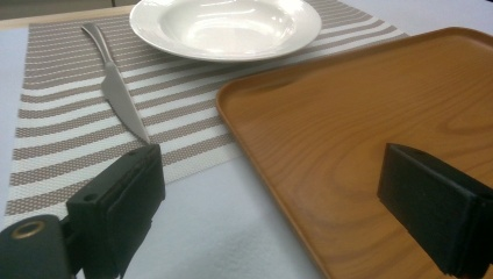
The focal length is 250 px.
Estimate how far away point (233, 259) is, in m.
0.141
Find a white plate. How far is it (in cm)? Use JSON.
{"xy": [211, 30], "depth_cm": 31.2}
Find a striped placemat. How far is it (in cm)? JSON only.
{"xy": [72, 136], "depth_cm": 19.4}
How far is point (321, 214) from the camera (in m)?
0.158
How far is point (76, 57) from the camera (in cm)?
26.8
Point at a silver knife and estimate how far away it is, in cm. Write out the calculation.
Position in the image: (116, 95)
Opposite edges: (103, 90), (123, 80)
Size in the image = √((123 - 103)² + (90 - 80)²) = 22 px
Actual size ≈ 2.0 cm
Distance from the camera = focal length × actual size / size in the image = 250 × 2.0 / 22 = 22.7 cm
